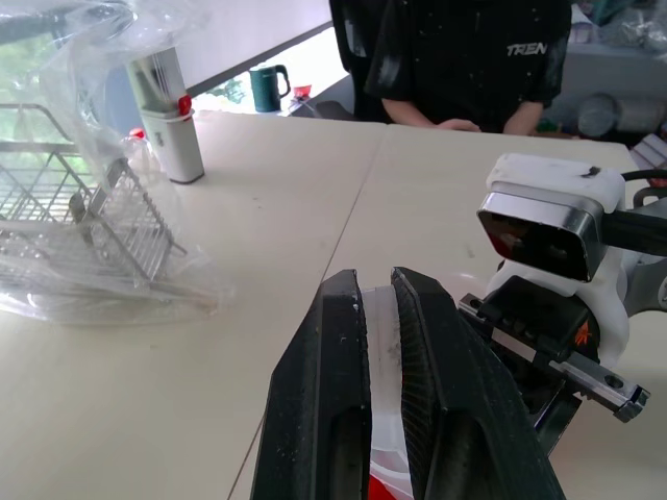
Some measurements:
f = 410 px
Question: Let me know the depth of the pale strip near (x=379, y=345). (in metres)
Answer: 0.086 meters

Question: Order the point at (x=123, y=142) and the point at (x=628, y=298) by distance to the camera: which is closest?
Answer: the point at (x=628, y=298)

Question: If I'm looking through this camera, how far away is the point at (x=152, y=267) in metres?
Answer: 0.381 meters

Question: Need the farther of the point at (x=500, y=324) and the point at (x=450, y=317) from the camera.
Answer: the point at (x=500, y=324)

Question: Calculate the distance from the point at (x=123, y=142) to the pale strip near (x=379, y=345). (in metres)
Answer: 0.325 meters

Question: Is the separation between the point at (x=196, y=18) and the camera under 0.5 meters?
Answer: yep

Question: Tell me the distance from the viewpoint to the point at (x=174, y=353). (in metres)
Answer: 0.356 meters

